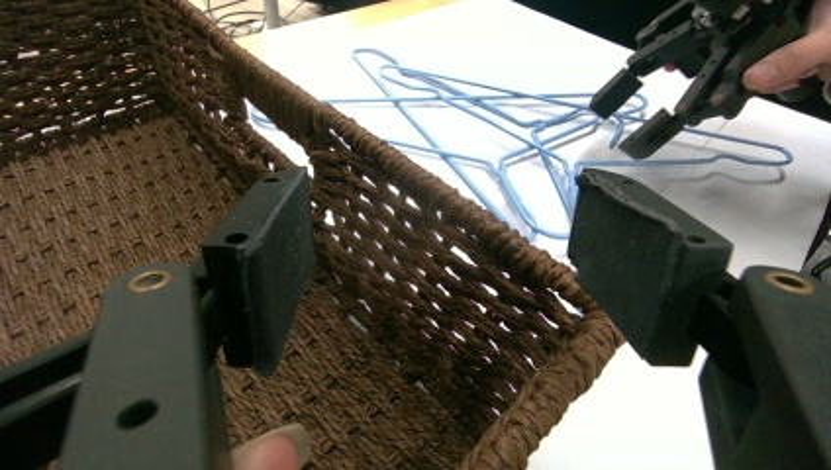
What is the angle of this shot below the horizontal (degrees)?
47

